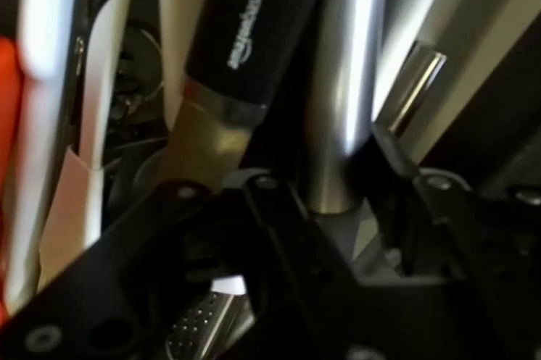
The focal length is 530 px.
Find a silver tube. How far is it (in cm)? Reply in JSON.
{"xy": [340, 96], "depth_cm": 14.4}
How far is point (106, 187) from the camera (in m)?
0.197
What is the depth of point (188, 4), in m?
0.162
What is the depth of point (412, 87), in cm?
17.3
